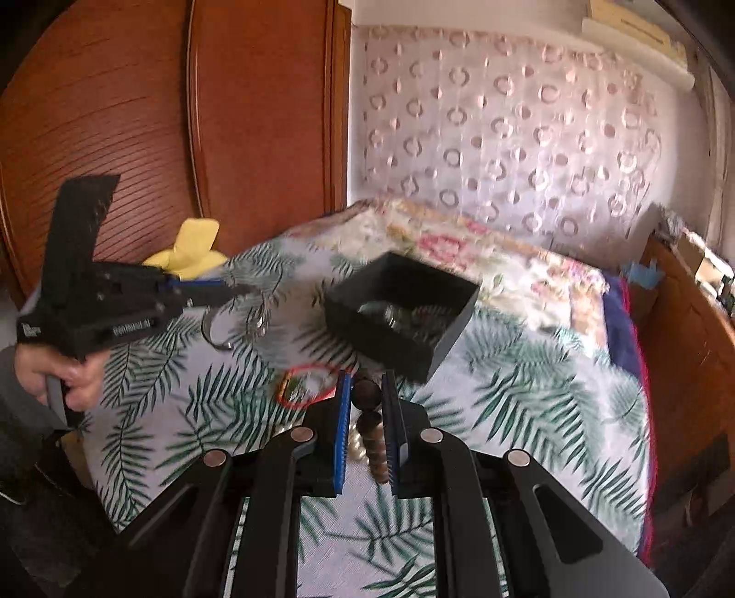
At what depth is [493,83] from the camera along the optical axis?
1300 mm

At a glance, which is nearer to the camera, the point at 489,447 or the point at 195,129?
the point at 489,447

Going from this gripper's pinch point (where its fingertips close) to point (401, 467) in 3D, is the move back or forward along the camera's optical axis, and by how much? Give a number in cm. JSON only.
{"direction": "back", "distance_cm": 5.9}

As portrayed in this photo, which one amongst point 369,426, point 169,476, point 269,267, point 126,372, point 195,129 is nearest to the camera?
point 369,426

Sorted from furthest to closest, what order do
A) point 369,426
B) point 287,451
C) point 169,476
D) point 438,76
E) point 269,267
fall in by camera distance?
point 438,76 > point 269,267 > point 169,476 > point 369,426 > point 287,451

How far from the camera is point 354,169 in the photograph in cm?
223.0

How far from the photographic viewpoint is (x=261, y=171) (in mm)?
979

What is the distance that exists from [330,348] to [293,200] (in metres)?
1.087

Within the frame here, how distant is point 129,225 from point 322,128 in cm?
95.9

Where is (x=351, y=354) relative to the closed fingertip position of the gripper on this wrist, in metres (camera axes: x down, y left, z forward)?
(0.010, 0.017, 0.169)

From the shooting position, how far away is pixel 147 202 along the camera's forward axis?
64.8 centimetres

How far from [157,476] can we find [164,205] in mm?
870

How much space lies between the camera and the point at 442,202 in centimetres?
201.7

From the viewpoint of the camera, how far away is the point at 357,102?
6.079ft

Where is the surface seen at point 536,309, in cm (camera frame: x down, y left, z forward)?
(-0.1, -56.9, 82.3)

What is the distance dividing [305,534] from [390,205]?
4.736ft

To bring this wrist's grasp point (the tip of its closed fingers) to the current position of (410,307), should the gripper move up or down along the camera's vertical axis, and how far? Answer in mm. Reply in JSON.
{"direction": "up", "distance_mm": 39}

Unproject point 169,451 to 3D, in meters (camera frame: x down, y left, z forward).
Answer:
(0.130, 0.182, 0.191)

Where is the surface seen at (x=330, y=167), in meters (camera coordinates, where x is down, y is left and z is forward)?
(-0.731, 0.185, 1.315)

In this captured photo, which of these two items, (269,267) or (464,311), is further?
(269,267)

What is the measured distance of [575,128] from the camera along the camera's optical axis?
1.169 metres

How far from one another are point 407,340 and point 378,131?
2.227 metres

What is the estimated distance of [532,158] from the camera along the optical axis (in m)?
1.476

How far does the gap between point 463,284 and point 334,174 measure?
50.06 inches

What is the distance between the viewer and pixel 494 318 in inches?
13.64

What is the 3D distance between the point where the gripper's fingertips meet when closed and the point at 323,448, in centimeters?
5.5
